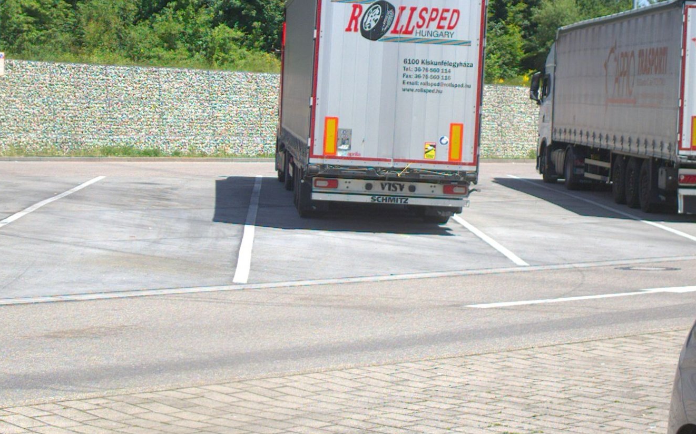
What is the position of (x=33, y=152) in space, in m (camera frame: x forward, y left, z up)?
(47.21, 8.26, 1.67)

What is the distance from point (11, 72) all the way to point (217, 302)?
105 feet

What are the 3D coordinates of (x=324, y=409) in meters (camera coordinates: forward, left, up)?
(9.32, 0.12, -0.98)

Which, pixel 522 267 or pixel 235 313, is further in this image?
pixel 522 267

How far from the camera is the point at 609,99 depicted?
1593 inches

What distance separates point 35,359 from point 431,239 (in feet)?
46.8

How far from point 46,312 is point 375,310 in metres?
2.89

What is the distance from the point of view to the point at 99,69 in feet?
167

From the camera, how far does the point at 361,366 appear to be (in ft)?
38.9

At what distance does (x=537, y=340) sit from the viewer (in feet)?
44.7

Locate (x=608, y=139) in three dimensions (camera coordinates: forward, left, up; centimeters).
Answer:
(4030, -579, 171)

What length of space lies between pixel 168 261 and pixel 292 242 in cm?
367

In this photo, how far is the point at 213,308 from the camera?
16.2 m

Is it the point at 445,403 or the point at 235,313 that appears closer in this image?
the point at 445,403

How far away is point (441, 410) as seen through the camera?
9.48 m

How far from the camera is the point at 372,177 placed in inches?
1101

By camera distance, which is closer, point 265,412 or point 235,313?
point 265,412

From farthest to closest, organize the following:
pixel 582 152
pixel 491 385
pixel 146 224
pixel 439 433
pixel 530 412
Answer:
pixel 582 152 → pixel 146 224 → pixel 491 385 → pixel 530 412 → pixel 439 433

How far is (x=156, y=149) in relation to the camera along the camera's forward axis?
51050 mm

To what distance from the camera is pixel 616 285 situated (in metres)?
19.5

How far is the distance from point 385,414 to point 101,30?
150ft

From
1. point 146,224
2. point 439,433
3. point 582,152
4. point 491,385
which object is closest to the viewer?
point 439,433

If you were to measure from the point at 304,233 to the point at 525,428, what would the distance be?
17094mm
